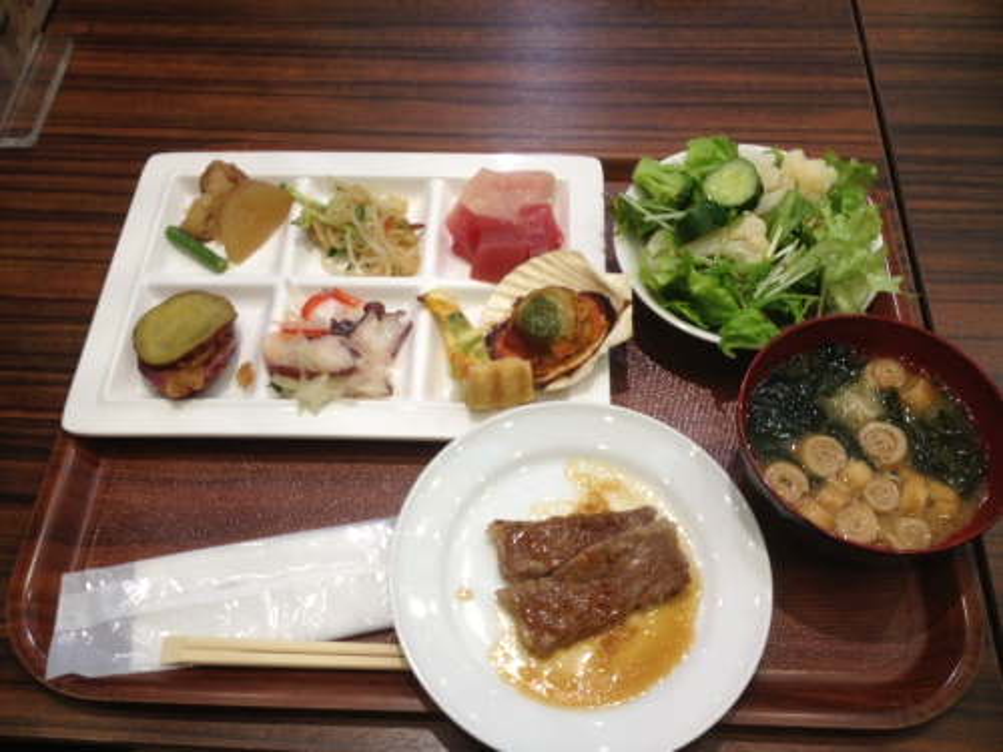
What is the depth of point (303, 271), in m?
0.572
